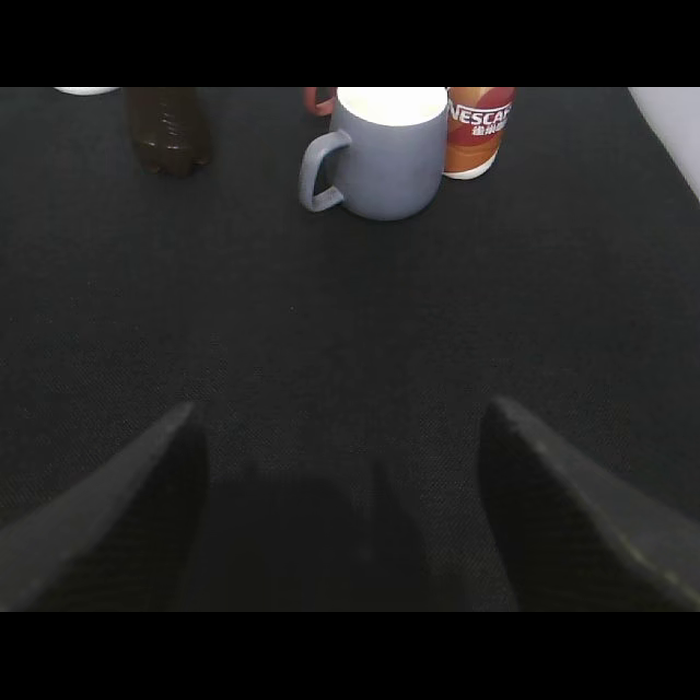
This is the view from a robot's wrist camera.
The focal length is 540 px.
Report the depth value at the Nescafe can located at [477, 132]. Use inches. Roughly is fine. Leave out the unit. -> 16
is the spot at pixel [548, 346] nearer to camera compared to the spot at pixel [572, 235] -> yep
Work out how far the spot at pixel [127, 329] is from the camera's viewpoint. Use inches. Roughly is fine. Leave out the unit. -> 13
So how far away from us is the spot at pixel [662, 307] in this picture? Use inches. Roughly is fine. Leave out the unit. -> 14
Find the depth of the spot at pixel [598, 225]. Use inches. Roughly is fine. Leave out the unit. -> 16
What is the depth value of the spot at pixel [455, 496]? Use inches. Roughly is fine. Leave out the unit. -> 11
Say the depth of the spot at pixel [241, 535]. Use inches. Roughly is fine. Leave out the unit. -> 10
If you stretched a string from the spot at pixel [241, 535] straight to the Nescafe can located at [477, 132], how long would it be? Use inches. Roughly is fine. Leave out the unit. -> 12
